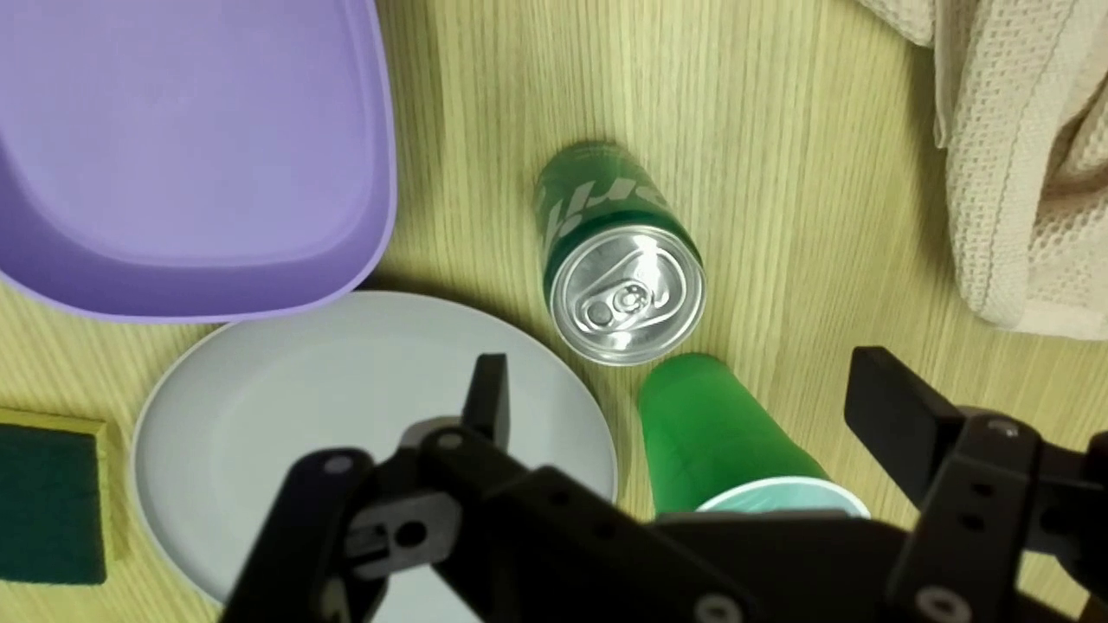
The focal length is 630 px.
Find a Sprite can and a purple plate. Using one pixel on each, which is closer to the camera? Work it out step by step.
Sprite can: at (621, 271), depth ≈ 20.8 cm
Purple plate: at (197, 141), depth ≈ 27.7 cm
Compare the depths: 20.8 < 27.7
Closer: Sprite can
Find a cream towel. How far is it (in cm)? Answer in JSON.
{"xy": [1021, 48], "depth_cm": 26.1}
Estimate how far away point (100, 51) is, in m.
0.258
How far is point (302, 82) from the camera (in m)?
0.269
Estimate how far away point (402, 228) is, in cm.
30.5
